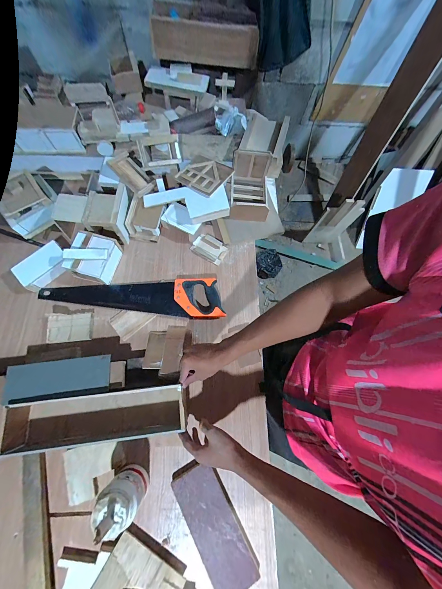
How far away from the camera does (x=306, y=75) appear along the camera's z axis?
3.787 feet

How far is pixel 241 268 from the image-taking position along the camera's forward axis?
0.719 m

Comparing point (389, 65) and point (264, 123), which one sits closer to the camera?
point (264, 123)

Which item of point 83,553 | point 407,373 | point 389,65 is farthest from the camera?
point 389,65

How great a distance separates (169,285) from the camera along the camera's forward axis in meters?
0.675

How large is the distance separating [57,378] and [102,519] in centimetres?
29.5

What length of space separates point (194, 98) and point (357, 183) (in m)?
1.188

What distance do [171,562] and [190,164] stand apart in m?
1.051

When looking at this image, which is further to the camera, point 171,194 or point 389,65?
point 389,65

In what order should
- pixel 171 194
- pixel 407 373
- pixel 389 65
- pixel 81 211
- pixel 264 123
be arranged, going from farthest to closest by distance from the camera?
1. pixel 389 65
2. pixel 264 123
3. pixel 171 194
4. pixel 81 211
5. pixel 407 373

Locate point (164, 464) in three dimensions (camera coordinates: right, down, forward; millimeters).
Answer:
(-134, 401, 540)

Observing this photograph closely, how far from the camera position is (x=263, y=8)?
0.838 metres

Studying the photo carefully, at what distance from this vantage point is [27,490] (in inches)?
19.81

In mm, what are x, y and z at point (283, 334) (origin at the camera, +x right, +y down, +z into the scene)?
(118, 75, 434)

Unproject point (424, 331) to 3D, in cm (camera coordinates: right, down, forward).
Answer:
(19.0, 3.4, 21.3)

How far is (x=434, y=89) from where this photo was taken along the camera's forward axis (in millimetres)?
1085

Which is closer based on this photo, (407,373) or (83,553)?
(407,373)

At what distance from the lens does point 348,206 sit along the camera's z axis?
1.226 m

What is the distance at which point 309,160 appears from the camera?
149.7 centimetres

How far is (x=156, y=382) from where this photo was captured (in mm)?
584

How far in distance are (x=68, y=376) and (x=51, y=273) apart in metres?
0.308

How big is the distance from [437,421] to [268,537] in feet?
1.780

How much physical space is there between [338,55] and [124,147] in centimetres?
97.2
